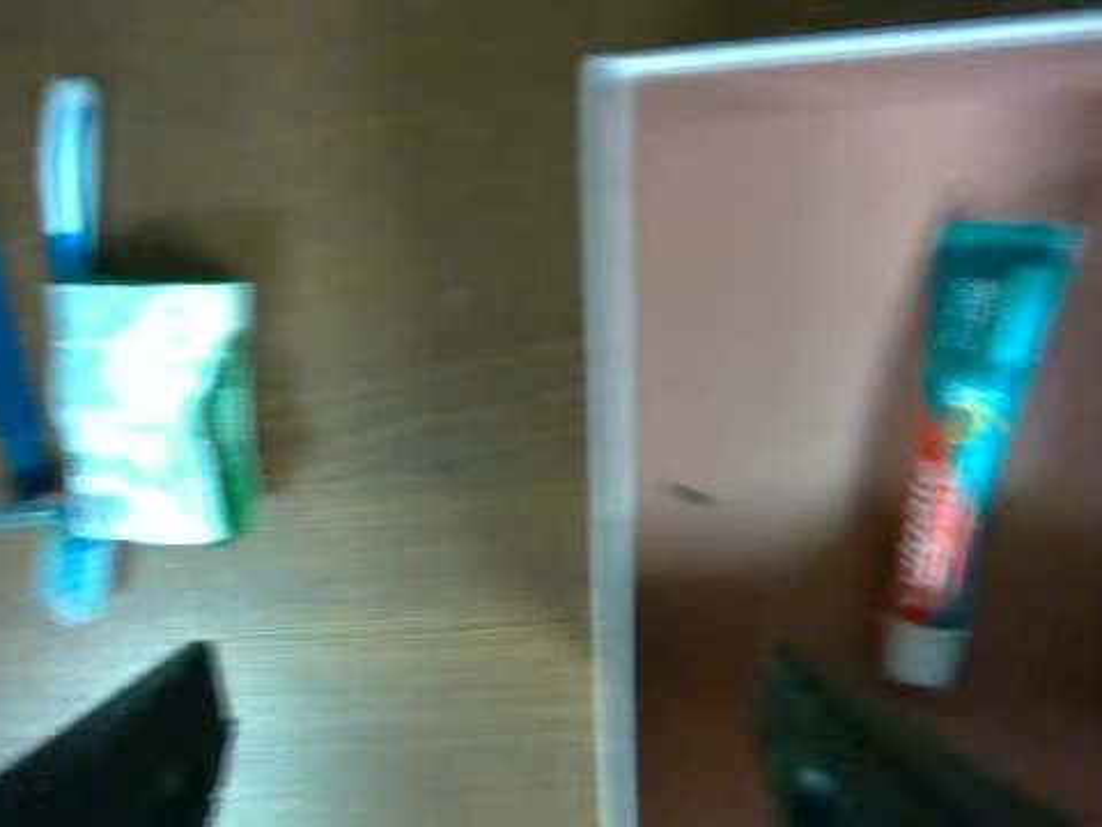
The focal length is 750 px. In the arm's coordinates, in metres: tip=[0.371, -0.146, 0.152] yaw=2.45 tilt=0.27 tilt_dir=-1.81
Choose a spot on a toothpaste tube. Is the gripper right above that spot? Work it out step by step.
Toothpaste tube: pixel (1004, 263)
Where the gripper would land: (551, 413)
Error right in the image ≈ 0.130 m
Error up in the image ≈ 0.052 m
Image right, in the arm's axes = (cos(yaw), sin(yaw)) = (cos(2.45), sin(2.45)) = (-0.770, 0.638)
Image up, in the arm's axes = (-sin(yaw), cos(yaw)) = (-0.638, -0.770)
Move = error right × image right + error up × image up = 0.130 × (-0.770, 0.638) + 0.052 × (-0.638, -0.770) = (-0.133, 0.043) m
Target = tip + move = (0.371, -0.146) + (-0.133, 0.043) = (0.238, -0.103) m
Distance to move = √((-0.133)² + 0.043²) = 0.140 m
Lined up (within 0.02 m)? 0.140 ≥ 0.02, so no
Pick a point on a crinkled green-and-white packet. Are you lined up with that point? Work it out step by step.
Crinkled green-and-white packet: pixel (152, 354)
Where the gripper would land: (551, 413)
Error right in the image ≈ -0.122 m
Error up in the image ≈ 0.021 m
Image right, in the arm's axes = (cos(yaw), sin(yaw)) = (cos(2.45), sin(2.45)) = (-0.770, 0.638)
Image up, in the arm's axes = (-sin(yaw), cos(yaw)) = (-0.638, -0.770)
Move = error right × image right + error up × image up = -0.122 × (-0.770, 0.638) + 0.021 × (-0.638, -0.770) = (0.081, -0.094) m
Target = tip + move = (0.371, -0.146) + (0.081, -0.094) = (0.452, -0.240) m
Distance to move = √(0.081² + (-0.094)²) = 0.124 m
Lined up (within 0.02 m)? 0.124 ≥ 0.02, so no
